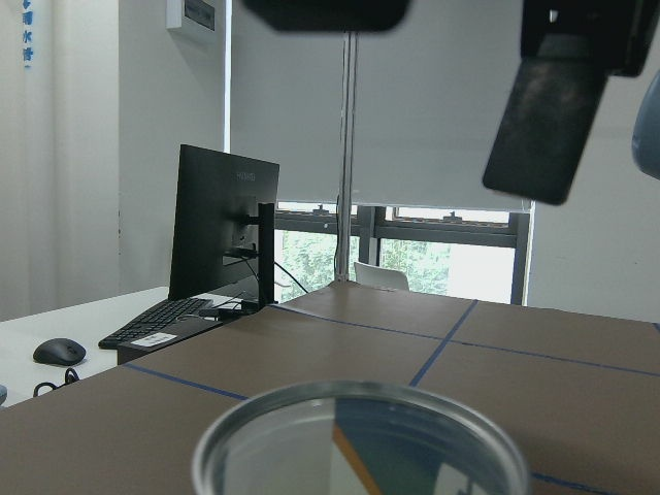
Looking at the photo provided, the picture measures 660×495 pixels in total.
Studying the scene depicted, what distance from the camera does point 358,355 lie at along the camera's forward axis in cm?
84.8

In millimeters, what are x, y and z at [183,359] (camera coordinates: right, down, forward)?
(-294, 174, 781)

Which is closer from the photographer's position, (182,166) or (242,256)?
(182,166)

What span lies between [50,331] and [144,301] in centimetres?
36.8

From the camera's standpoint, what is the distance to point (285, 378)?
726 mm

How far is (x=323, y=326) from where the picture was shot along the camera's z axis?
1.014 meters

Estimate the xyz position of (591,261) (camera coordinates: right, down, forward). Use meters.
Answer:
(0.979, 0.063, 2.257)

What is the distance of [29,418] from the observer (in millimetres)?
567

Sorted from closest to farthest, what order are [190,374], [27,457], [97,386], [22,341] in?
[27,457], [97,386], [190,374], [22,341]

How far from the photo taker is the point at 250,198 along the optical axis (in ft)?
4.560

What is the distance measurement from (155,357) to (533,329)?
2.401ft

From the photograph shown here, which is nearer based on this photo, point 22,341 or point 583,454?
point 583,454

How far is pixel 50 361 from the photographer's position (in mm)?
1048

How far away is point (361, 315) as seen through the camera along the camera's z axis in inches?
44.08

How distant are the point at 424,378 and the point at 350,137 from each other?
2.963 ft

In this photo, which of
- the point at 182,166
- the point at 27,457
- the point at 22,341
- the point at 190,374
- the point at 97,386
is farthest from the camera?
the point at 22,341

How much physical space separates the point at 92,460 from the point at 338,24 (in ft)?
1.647

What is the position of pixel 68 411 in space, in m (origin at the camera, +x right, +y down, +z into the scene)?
(-0.357, 0.193, 0.589)

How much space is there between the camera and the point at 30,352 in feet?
3.671

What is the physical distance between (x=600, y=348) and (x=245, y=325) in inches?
26.83

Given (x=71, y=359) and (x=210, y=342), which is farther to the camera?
(x=71, y=359)

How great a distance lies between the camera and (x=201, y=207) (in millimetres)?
1129

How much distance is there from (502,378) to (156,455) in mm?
493
